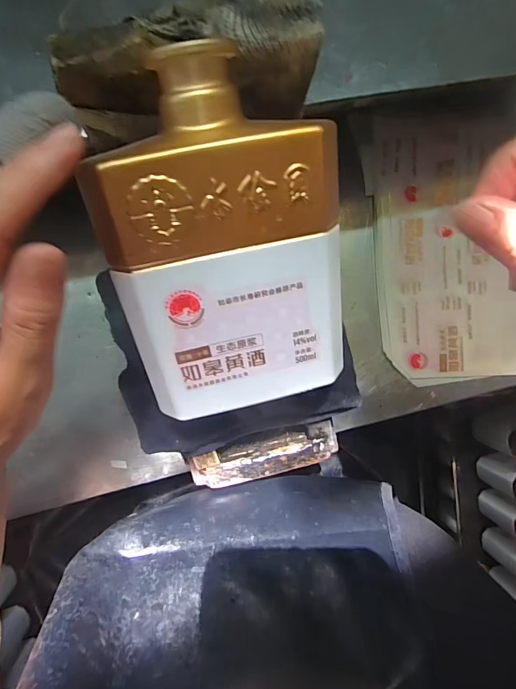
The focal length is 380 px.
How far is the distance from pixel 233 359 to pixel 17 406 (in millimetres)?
99

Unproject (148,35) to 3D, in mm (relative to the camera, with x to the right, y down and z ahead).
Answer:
(-46, -128, 159)

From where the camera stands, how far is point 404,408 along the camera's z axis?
369 millimetres

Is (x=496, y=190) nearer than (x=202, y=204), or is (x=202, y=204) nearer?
(x=496, y=190)

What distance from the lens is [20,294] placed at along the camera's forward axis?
13.6 cm

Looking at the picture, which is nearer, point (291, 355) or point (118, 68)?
point (118, 68)

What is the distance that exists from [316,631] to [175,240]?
200mm

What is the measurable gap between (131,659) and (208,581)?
0.159 feet

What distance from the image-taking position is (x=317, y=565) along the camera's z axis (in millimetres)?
219

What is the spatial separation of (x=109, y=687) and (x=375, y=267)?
350 mm

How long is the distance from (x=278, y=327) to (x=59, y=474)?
0.28 metres

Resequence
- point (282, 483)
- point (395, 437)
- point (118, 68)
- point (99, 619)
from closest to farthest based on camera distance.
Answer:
point (118, 68)
point (99, 619)
point (282, 483)
point (395, 437)

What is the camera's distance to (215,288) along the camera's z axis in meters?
0.18

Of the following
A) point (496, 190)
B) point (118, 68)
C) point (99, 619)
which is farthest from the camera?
point (99, 619)

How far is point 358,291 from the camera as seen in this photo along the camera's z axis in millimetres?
373

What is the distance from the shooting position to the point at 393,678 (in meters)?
0.17

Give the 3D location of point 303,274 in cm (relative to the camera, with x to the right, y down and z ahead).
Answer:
(2.2, -3.4, 18.7)

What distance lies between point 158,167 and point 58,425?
0.947ft

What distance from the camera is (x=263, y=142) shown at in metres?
0.15

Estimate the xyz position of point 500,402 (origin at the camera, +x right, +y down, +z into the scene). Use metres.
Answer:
(0.397, 0.095, 0.628)

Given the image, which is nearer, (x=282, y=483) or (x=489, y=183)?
(x=489, y=183)

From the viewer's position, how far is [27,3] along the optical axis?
0.734 feet

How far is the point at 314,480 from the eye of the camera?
0.960 ft
